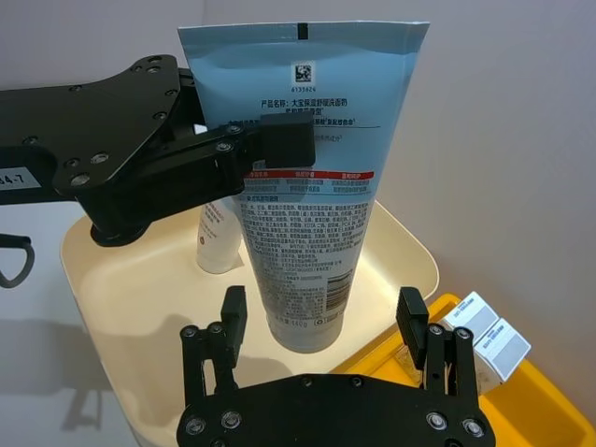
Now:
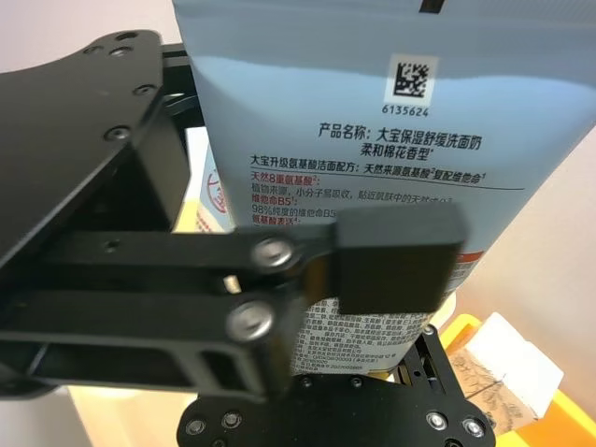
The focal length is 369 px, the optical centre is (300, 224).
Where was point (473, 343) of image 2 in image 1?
[450, 315]
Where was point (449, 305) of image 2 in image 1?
[433, 284]
